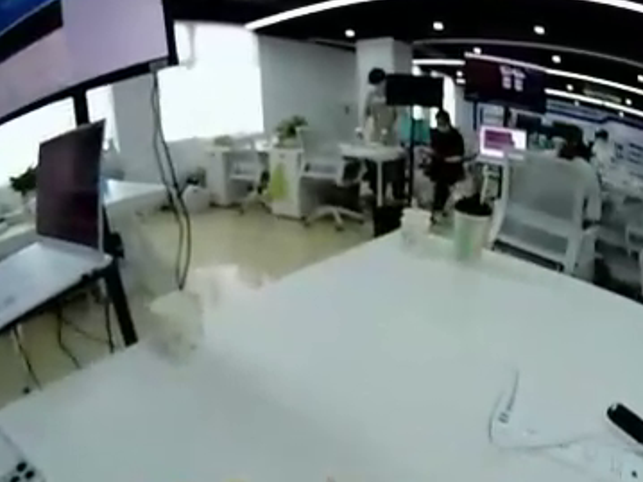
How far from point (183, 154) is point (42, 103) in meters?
4.501

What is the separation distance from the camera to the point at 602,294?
71.1cm

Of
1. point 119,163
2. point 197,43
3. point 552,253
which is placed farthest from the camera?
point 197,43

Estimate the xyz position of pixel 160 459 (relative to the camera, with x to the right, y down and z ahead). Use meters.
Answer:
(-0.166, 0.222, 0.319)

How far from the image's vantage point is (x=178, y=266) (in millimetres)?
2785

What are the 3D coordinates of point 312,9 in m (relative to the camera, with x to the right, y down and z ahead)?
(-0.037, -2.988, 4.213)

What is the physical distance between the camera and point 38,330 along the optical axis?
1970 mm

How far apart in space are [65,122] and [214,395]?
4.240 meters

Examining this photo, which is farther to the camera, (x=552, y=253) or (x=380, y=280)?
(x=552, y=253)

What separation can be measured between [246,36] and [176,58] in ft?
17.892

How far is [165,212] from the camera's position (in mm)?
4525

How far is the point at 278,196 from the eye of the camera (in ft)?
13.379

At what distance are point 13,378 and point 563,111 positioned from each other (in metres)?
6.670

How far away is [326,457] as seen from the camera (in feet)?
1.100

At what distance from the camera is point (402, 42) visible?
226.16 inches

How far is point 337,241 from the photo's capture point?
11.265 ft

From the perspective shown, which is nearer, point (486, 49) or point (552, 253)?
point (552, 253)
